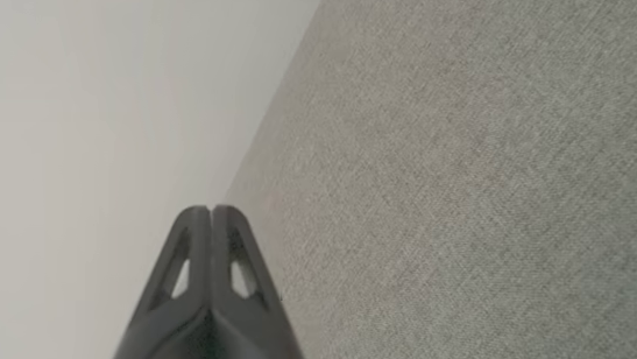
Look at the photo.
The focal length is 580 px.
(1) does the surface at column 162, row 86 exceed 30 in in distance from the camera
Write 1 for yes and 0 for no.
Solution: 0
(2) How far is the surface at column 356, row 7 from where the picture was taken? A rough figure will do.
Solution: around 13 in
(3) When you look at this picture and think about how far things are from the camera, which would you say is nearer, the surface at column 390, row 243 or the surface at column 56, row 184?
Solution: the surface at column 390, row 243
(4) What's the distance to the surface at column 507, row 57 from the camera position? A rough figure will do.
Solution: around 8 in
